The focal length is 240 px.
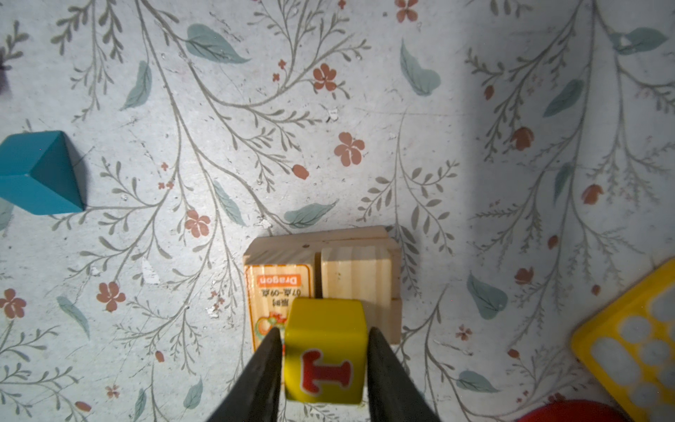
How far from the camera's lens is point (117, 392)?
0.534ft

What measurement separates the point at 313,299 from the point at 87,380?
0.607 ft

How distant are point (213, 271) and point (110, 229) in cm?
6.3

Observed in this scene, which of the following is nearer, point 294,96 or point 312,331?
point 312,331

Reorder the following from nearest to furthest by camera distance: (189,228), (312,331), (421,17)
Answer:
(312,331) → (421,17) → (189,228)

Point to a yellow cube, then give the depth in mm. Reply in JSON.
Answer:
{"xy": [325, 328], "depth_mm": 83}

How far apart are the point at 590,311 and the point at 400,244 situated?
13.0cm

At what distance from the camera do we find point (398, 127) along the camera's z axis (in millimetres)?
127

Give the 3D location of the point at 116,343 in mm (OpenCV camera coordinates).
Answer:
(-137, 84, 155)

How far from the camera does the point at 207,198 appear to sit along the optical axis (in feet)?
0.442

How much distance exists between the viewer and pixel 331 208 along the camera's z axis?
5.35 inches

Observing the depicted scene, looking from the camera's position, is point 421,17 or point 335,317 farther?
point 421,17

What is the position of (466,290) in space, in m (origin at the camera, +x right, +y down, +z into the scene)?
(0.087, 0.049, 0.147)

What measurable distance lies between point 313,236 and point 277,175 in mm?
38

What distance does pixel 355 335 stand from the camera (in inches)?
3.20

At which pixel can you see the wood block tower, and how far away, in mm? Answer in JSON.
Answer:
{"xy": [358, 269], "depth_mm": 96}

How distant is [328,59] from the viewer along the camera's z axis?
0.120 m

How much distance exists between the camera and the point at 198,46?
11.9 cm

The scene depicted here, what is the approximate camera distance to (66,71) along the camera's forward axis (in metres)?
0.121
